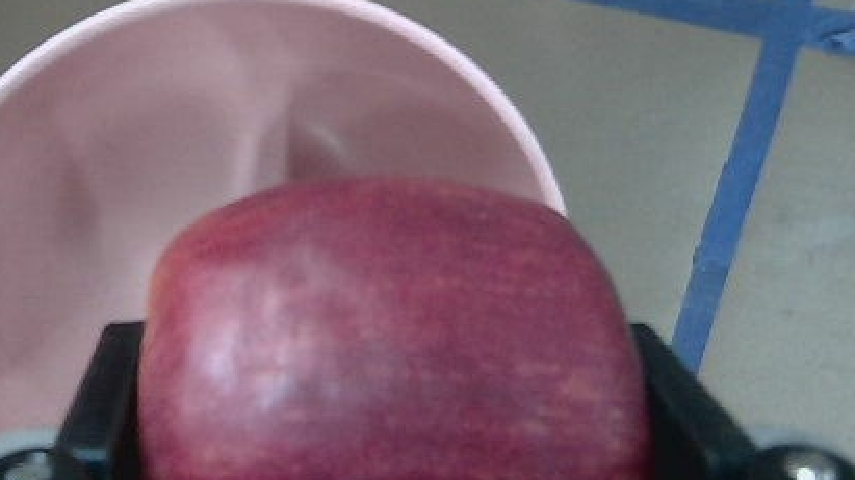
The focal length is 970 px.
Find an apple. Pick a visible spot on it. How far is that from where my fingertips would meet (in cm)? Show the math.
Where the fingertips would meet: at (376, 373), depth ≈ 15.9 cm
Apple: at (394, 427), depth ≈ 11.8 cm
Forward = object depth - fingertip depth = 11.8 - 15.9 = -4.1 cm
Right of the fingertips ≈ -0.1 cm
Down from the fingertips ≈ -0.3 cm
Distance = sqrt(forward^2 + right^2 + down^2) = sqrt((-4.1)^2 + (-0.1)^2 + (-0.3)^2) = 4.1 cm
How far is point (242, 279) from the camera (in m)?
0.13
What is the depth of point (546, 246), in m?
0.14
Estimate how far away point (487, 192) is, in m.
0.14
